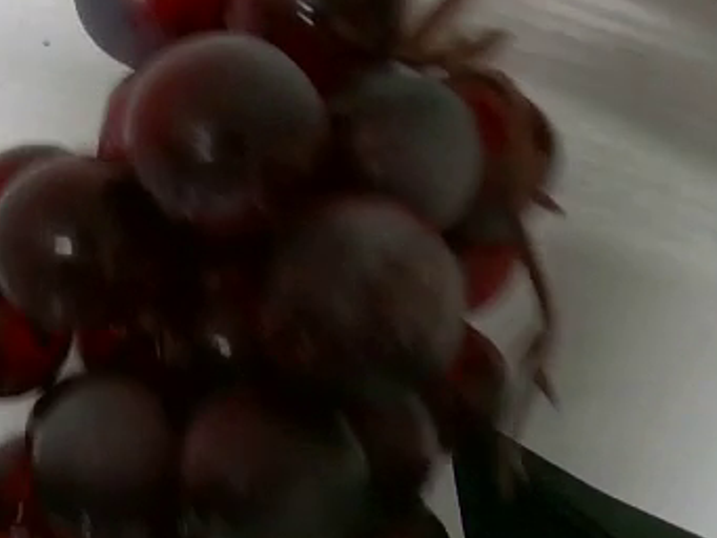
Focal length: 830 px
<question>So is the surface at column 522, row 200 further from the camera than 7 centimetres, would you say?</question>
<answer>Yep</answer>
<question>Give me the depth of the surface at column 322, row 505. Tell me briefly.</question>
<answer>It's 8.6 centimetres away.</answer>
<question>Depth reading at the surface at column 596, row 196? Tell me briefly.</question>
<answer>I'd estimate 13.1 centimetres.</answer>
